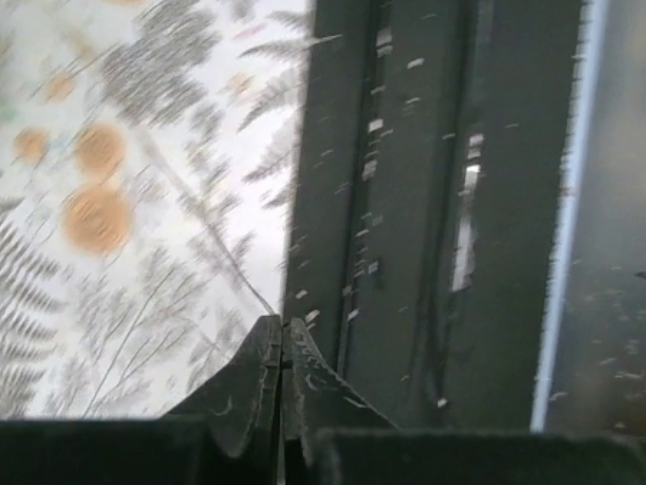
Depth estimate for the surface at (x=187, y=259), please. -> 0.330m
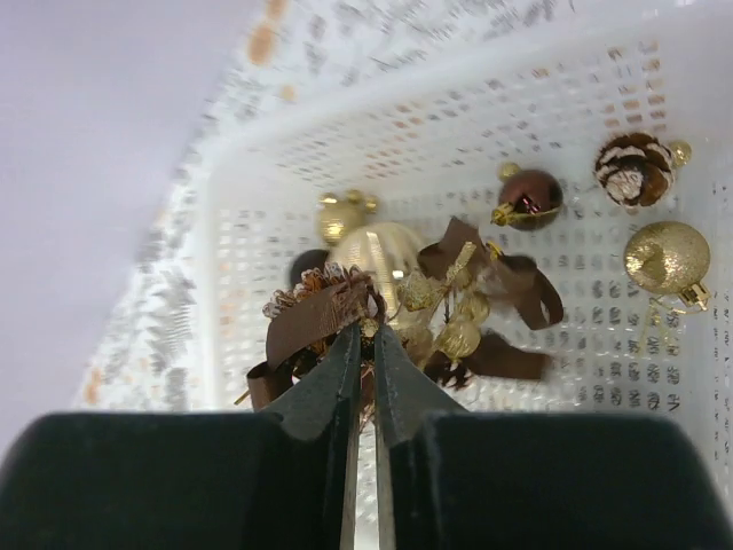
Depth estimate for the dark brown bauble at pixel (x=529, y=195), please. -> 0.256m
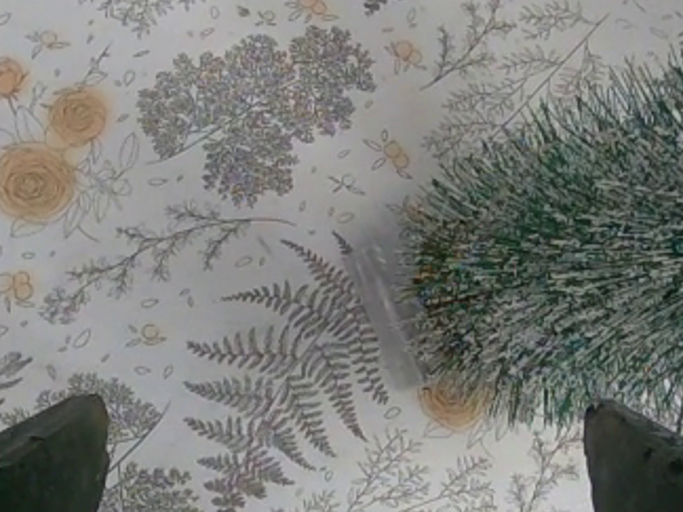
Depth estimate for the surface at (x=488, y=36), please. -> 0.488m
